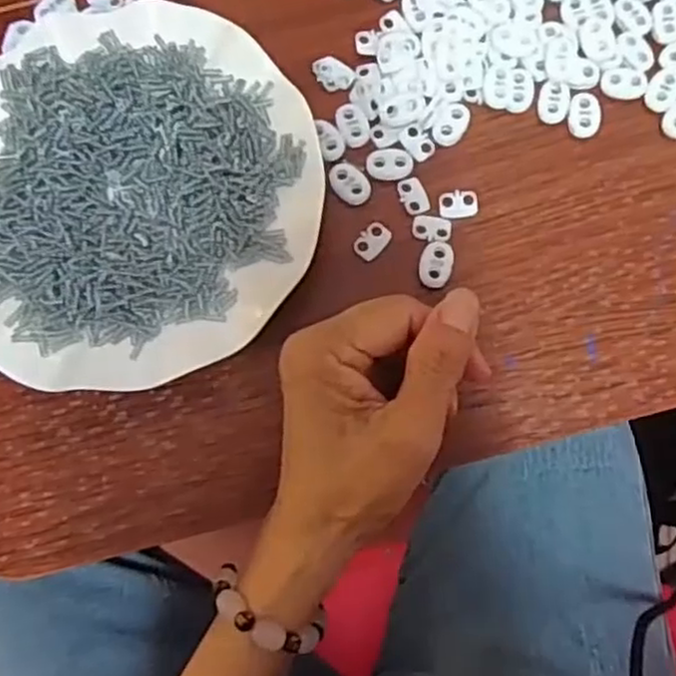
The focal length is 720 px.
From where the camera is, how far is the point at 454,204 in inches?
13.83

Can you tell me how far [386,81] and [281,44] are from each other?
2.30 inches

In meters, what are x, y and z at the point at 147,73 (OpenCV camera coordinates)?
(-0.093, -0.128, 0.352)

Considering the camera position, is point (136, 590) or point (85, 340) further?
point (136, 590)

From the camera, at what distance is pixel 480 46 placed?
0.360 metres

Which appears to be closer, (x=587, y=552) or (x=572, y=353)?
(x=572, y=353)

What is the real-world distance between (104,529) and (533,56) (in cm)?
30.8

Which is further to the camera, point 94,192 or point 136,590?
point 136,590

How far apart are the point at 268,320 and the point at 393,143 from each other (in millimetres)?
111

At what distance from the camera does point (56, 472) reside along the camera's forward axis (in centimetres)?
33.6

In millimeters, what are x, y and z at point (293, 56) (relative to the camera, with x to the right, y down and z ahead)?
(-23, -142, 368)

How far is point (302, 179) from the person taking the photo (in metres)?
0.339

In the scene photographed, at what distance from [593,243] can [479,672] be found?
26.0cm

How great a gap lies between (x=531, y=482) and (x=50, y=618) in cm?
29.1

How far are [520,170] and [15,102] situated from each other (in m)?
0.248

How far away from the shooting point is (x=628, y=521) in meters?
0.429

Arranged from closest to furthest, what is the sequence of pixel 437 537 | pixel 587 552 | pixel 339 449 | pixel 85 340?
pixel 339 449
pixel 85 340
pixel 587 552
pixel 437 537

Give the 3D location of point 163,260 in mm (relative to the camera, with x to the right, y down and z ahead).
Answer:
(-82, -36, 338)

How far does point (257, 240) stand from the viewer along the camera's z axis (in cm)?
33.6

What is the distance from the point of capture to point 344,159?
1.171 feet

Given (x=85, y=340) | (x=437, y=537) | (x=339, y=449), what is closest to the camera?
(x=339, y=449)

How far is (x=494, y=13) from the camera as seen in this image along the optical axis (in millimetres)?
363

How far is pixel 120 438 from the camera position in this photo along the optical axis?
1.116ft
